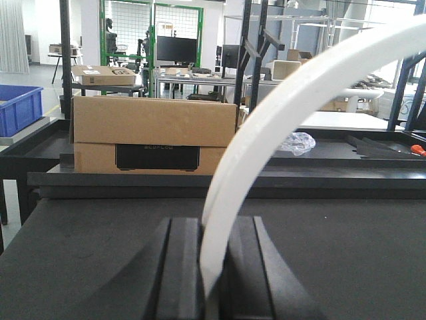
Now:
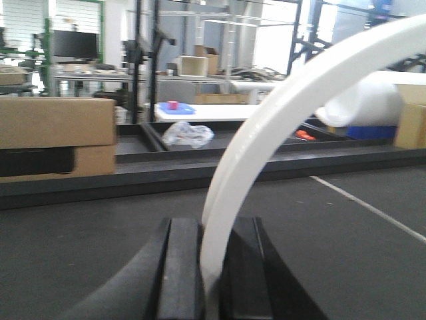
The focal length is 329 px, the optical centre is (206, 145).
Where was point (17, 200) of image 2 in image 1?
[148, 190]
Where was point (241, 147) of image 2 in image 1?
moved
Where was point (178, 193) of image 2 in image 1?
[289, 200]
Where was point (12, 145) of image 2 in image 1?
[148, 141]
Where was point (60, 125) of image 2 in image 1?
[188, 126]
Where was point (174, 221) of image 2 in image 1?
on the gripper
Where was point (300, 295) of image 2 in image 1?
on the gripper
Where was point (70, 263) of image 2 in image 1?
hidden
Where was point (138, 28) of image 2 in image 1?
[245, 33]
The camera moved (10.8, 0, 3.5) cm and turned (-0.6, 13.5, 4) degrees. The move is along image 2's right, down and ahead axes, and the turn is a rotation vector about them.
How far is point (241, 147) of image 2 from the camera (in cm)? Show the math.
Same point in image 1: it moved, so can't triangulate
Depth by eye ≈ 10.2 cm
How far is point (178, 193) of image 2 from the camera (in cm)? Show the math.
Same point in image 1: (289, 200)
Lens distortion: small
With the camera's turn undone = (289, 200) rotated by (0.6, -13.5, -4) degrees = (213, 192)
Parallax in x = 213 - 178 = 35 px
Pixels from centre = 213 - 206 = 7 px
Depth = (focal length · move right - pixels from centre · move ahead) / parallax = (329 · 10.8 - 7 · 3.5) / 35 = (3553.2 - 24.5) / 35 = 3528.7 / 35 = 100.8 cm
